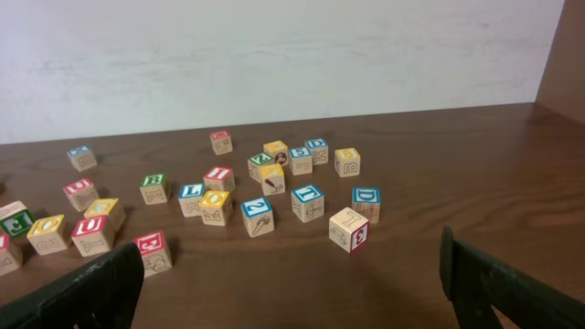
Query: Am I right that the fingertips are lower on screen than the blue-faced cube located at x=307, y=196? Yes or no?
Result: yes
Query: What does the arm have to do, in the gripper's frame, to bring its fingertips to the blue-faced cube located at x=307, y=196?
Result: right by 1.9 cm, down by 10.9 cm, forward by 22.8 cm
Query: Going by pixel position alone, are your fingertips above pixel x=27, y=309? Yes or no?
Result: yes
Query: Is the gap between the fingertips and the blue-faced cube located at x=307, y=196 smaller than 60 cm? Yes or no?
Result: yes
